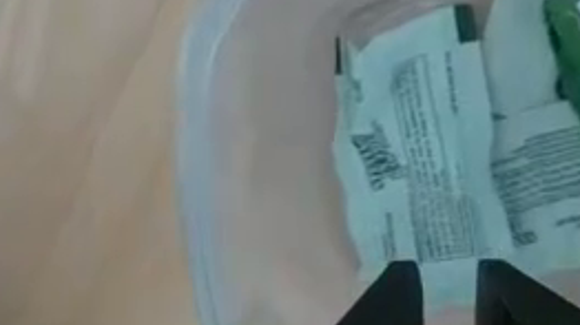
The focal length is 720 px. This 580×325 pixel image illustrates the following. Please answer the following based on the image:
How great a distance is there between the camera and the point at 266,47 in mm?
152

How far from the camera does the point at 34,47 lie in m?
0.171

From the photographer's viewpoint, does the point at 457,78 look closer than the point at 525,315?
No

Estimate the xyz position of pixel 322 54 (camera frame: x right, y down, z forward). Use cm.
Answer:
(0.7, -2.3, 14.9)

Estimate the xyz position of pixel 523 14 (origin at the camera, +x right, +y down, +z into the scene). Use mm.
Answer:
(43, -27, 127)

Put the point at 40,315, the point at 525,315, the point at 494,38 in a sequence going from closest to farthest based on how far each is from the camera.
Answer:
the point at 525,315 → the point at 494,38 → the point at 40,315

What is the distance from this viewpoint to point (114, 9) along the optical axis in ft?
0.535

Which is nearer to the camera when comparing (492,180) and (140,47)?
(492,180)

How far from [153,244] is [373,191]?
0.205ft

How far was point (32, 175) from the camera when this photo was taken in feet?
0.599

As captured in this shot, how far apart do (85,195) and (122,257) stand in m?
0.018

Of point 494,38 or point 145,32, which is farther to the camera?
point 145,32

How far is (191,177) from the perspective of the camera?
169mm

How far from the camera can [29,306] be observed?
196 mm

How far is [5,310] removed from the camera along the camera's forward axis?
0.199 m

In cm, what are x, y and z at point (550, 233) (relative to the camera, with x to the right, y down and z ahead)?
(5.0, 1.4, 13.3)

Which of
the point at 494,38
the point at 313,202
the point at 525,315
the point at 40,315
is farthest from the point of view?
the point at 40,315

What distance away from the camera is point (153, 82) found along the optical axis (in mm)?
166

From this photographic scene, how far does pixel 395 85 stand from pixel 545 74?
2.8 centimetres

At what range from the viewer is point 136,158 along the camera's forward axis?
173 mm

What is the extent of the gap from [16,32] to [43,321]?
2.99 inches

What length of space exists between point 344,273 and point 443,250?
3.1 cm

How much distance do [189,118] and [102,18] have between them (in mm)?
29
